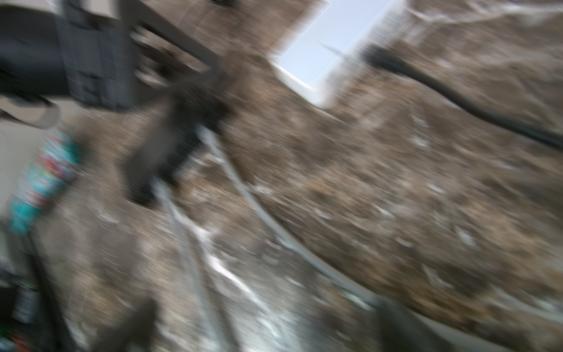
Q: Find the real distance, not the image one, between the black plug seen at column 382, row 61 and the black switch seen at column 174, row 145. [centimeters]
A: approx. 20.1 cm
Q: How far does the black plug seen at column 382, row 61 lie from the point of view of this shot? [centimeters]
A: approx. 17.1 cm
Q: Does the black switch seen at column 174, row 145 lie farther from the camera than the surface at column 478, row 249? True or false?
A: true
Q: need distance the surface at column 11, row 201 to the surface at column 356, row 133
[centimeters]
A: approx. 70.2 cm
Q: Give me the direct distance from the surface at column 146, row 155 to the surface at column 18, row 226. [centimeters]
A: approx. 35.4 cm
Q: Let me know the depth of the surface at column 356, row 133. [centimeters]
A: approx. 17.4 cm
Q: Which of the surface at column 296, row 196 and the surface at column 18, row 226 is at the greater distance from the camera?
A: the surface at column 18, row 226
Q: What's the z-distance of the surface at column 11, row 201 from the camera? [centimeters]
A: approx. 44.6 cm
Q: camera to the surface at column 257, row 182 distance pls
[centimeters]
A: approx. 19.7 cm
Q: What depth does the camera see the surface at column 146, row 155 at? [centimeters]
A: approx. 24.3 cm
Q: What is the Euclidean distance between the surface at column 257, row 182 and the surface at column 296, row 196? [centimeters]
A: approx. 4.0 cm
